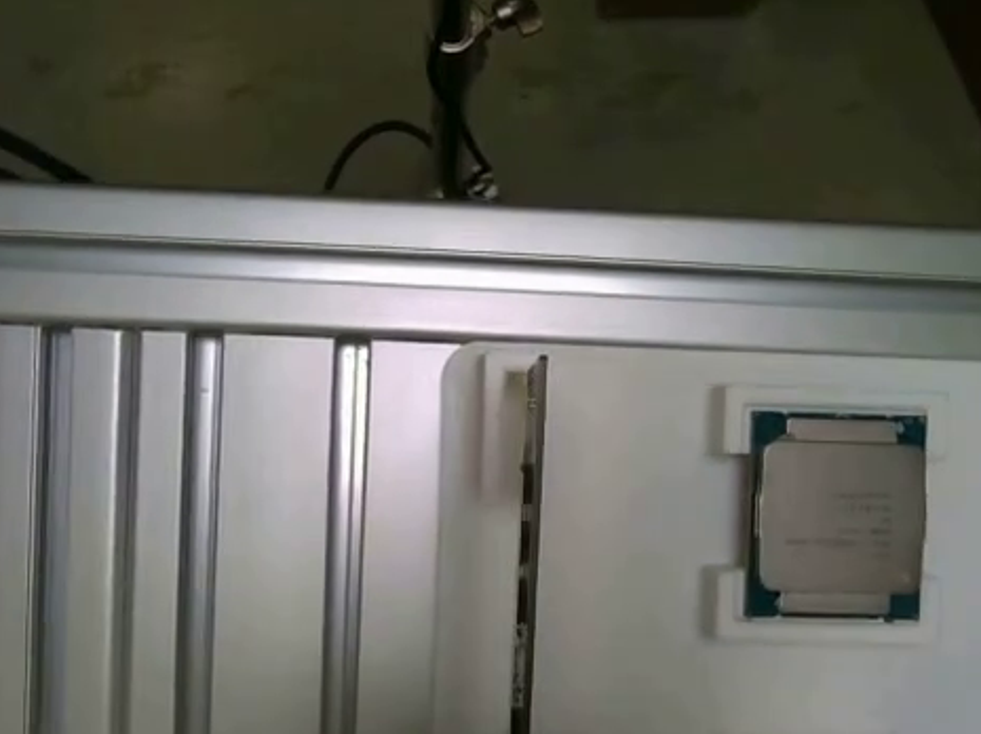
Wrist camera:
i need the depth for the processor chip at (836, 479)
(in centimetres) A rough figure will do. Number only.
21
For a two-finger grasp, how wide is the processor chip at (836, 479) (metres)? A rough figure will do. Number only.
0.04
